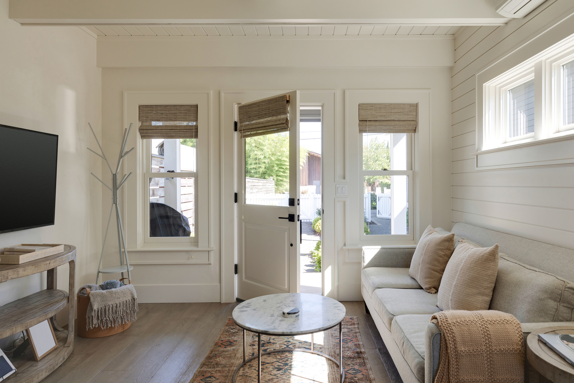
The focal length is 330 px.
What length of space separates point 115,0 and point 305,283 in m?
3.56

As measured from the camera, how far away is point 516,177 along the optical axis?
2.40m

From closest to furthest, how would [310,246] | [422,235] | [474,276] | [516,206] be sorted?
[474,276]
[516,206]
[422,235]
[310,246]

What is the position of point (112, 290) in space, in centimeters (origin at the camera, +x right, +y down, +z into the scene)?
(-144, 81, 273)

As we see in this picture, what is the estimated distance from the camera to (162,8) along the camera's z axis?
8.05 feet

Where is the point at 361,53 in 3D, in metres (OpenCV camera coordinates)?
(0.77, -1.42, 3.43)

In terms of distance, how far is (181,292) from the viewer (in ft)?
11.7

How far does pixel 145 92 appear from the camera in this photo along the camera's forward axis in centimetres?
355

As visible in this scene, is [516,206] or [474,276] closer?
[474,276]

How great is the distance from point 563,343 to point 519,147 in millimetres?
1500

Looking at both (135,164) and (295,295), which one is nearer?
(295,295)

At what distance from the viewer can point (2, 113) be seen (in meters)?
2.34

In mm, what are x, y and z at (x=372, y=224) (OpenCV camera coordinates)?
(925, 354, 3605)

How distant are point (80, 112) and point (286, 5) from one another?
2.22 metres

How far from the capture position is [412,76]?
138 inches

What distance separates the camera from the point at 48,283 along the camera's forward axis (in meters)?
2.63

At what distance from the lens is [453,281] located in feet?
6.55

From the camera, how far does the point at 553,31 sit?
2.06 metres

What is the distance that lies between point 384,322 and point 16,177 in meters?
2.72

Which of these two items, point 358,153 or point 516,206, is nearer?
point 516,206

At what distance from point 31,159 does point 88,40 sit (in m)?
1.56

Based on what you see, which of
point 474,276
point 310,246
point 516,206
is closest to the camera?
point 474,276

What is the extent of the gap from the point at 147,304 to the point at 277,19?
3.05 metres
